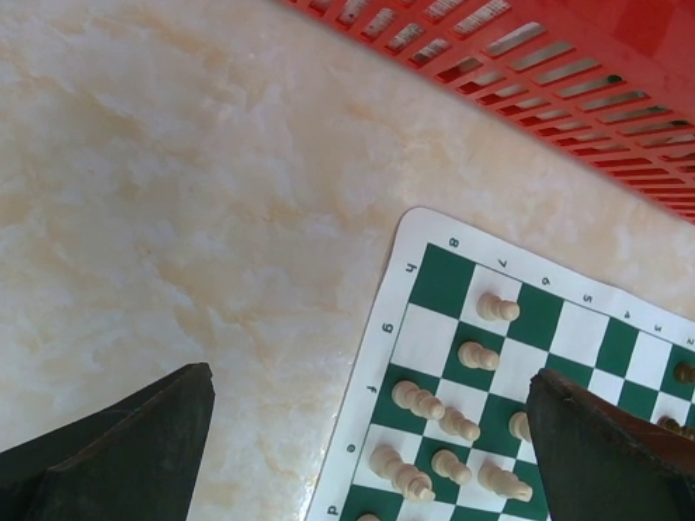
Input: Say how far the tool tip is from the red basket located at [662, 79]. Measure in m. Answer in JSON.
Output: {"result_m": 0.182}
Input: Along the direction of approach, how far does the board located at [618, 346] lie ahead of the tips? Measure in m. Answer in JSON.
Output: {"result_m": 0.152}
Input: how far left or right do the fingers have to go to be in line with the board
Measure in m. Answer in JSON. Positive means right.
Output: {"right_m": 0.179}
